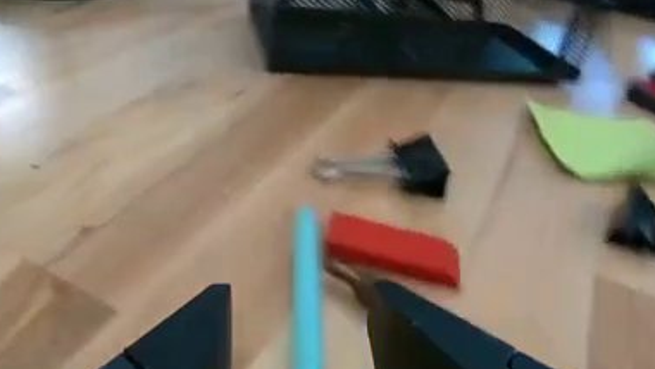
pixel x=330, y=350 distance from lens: 18.2 cm
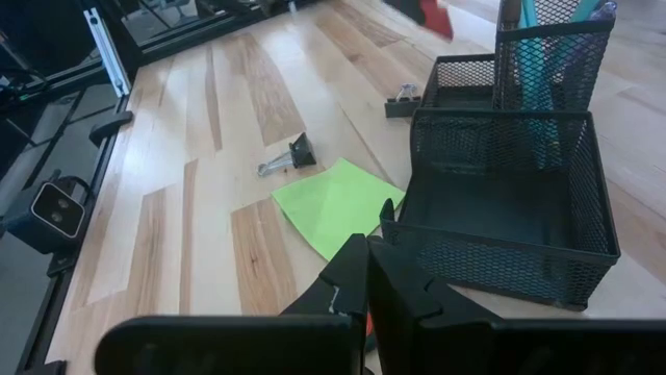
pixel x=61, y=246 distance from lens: 29.3 cm
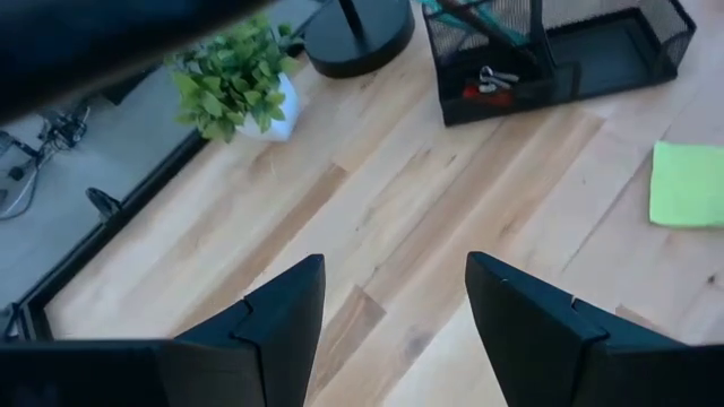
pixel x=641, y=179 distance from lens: 29.9 cm
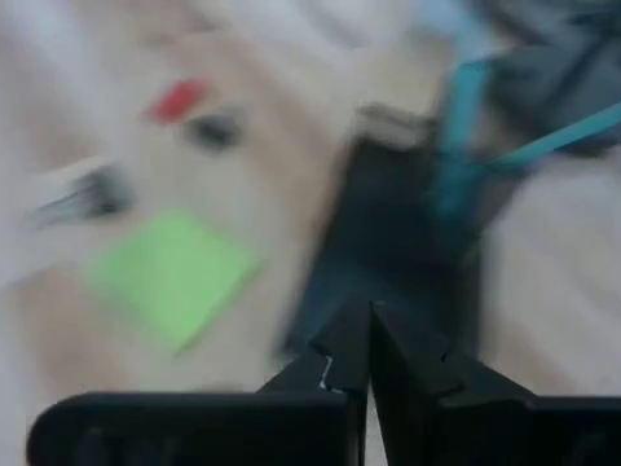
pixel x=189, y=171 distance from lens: 31.7 cm
